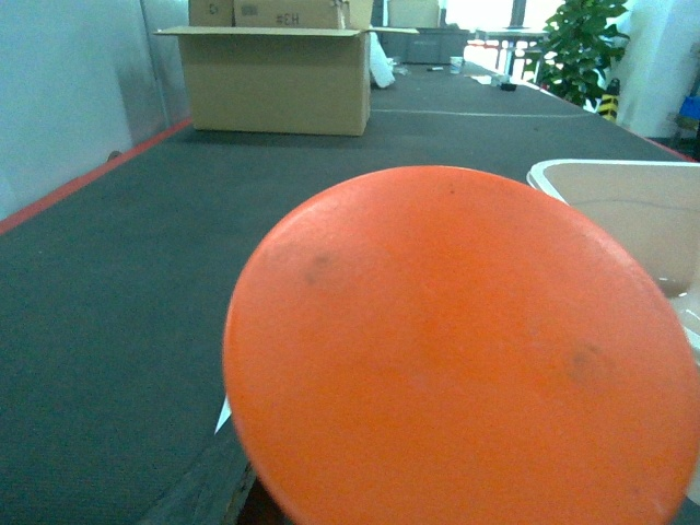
Seen from the camera, the spot at pixel (26, 363) lies at a depth of 41.5 cm.
Seen from the camera, the capacitor @ (459, 350) lies at a depth of 6.4 cm.
Seen from the camera, the spot at pixel (179, 196) lies at a depth of 78.4 cm.
Seen from the camera, the spot at pixel (116, 158) lies at a depth of 98.9 cm.
